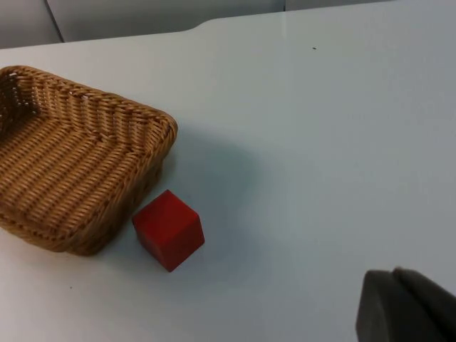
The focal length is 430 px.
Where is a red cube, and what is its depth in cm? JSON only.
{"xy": [167, 224], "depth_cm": 41.4}
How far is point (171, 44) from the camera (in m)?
0.706
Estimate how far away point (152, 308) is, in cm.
41.6
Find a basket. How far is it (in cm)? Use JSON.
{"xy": [84, 149], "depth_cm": 56.0}
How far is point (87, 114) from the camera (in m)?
0.557
